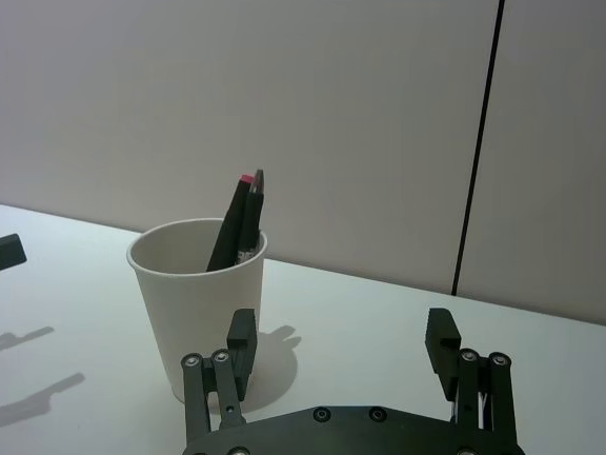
Operator: Point column 285, row 401 and point column 582, row 301: which is further from the camera?
1) point column 582, row 301 2) point column 285, row 401
Robot: 1
Operator: Point column 311, row 104 and point column 80, row 61: which is further from the camera?
1) point column 311, row 104 2) point column 80, row 61
Robot: 2
Operator: Point column 412, row 185 and point column 58, row 217: which is further from the camera?
1) point column 412, row 185 2) point column 58, row 217
Robot: 2
Operator: camera to point column 87, row 23 distance pls
1) 473 mm 2) 242 mm 3) 124 mm
Robot: 1
Operator: What's the 3D distance point column 582, row 301 to point column 311, row 104?
1) 329 mm 2) 173 mm
Robot: 1
